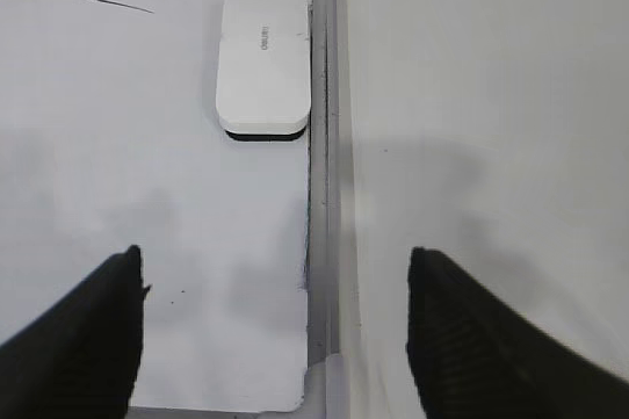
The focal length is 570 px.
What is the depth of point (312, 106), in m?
0.405
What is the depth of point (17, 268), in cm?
33.5
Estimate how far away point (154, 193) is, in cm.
36.3
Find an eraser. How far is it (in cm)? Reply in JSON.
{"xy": [264, 59], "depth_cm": 40.8}
